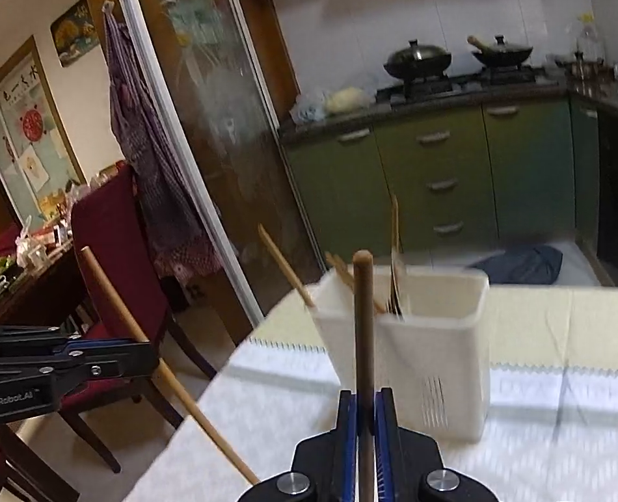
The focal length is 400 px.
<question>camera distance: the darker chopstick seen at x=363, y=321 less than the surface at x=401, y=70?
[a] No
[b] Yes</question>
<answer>b</answer>
